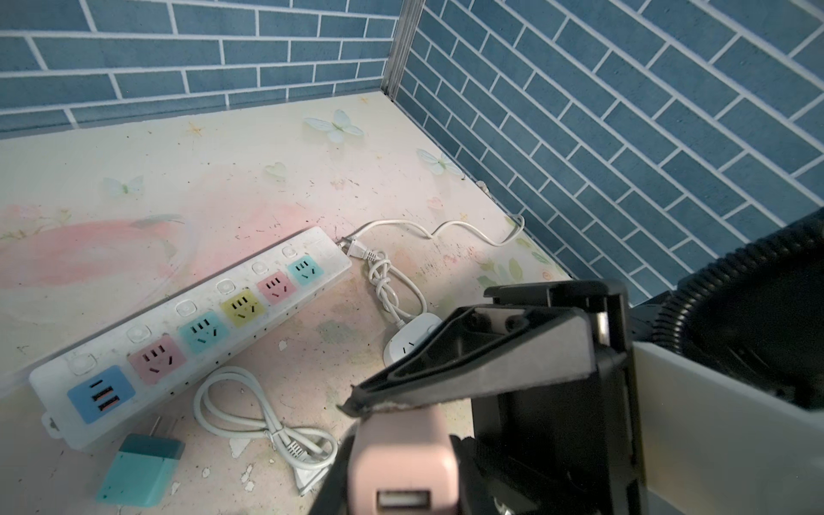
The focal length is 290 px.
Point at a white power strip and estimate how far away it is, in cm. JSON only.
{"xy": [150, 356], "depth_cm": 26.9}
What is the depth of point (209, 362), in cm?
28.3
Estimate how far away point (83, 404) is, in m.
0.238
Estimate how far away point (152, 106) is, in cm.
45.7
